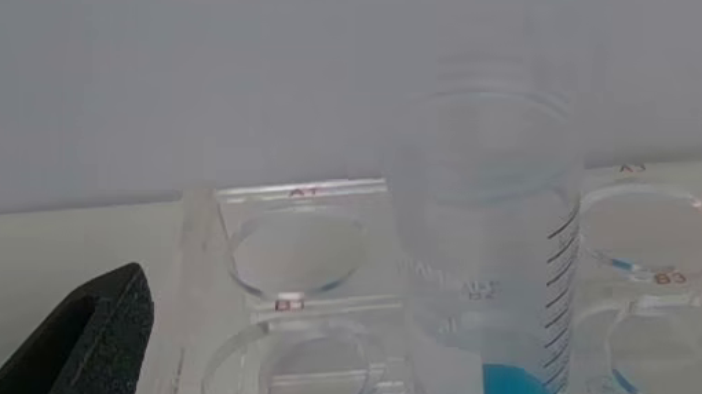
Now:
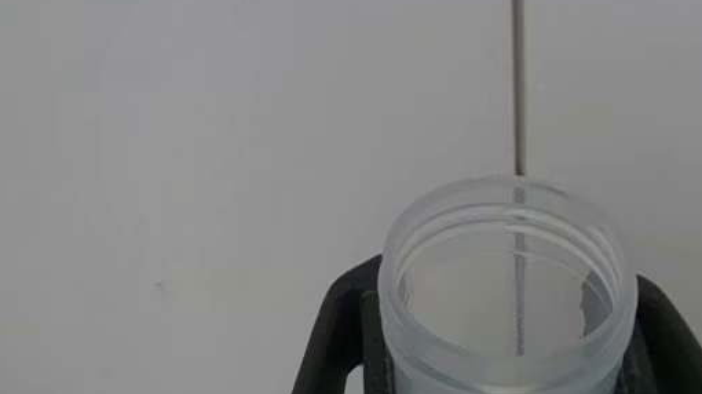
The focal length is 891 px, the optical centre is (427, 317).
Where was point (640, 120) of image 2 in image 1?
out of view
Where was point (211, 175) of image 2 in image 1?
out of view
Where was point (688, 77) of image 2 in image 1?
out of view
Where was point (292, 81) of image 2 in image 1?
out of view
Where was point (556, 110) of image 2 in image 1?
out of view
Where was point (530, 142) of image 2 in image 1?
out of view
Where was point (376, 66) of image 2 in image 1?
out of view
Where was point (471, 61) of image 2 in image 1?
out of view
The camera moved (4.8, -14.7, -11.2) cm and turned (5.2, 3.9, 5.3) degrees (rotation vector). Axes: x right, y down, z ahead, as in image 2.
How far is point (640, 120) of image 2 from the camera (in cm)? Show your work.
Match in image 1: out of view, so can't triangulate
Estimated depth ≈ 31.2 cm
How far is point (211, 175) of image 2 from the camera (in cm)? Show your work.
Match in image 1: out of view, so can't triangulate
Estimated depth ≈ 29.8 cm
